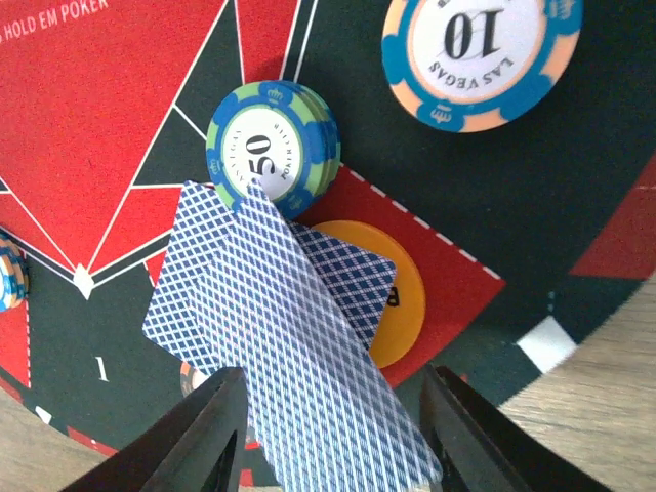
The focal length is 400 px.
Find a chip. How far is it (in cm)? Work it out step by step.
Position in the image: (469, 64)
Edges: (383, 66), (566, 66)
Size in pixels = 566 - 383 = 183 px
Physical size ≈ 3.8 cm
Depth = focal length × physical size / size in pixels = 400 × 3.8 / 183 = 8.3 cm
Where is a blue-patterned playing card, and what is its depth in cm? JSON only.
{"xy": [331, 424], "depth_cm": 10.0}
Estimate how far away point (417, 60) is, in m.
0.091
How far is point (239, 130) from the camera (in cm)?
11.5
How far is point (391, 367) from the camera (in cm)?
12.7
